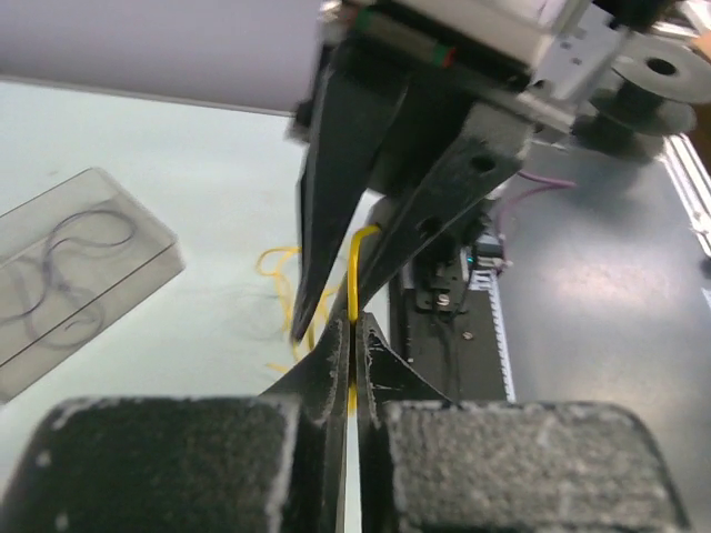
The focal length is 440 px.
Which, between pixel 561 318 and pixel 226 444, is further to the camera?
pixel 561 318

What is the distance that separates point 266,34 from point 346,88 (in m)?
0.649

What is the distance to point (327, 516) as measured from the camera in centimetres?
6.7

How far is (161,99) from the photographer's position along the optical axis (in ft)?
2.335

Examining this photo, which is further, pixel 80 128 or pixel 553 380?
pixel 80 128

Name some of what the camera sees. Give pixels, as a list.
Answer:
- cable (353, 272)

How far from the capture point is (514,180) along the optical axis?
71.9cm

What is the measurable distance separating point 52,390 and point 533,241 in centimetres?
64.1

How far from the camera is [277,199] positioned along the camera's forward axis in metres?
0.626

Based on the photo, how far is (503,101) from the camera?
0.408 feet

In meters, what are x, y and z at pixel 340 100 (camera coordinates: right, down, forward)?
(-0.005, -0.048, 0.124)

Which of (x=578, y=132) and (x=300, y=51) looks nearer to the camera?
(x=300, y=51)

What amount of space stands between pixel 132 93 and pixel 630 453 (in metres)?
0.856

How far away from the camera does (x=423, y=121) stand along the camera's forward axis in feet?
0.469

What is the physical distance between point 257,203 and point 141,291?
0.197 metres

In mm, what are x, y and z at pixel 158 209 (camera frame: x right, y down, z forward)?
(-273, -82, 586)

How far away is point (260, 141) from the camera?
682mm

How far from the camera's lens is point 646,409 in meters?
0.539
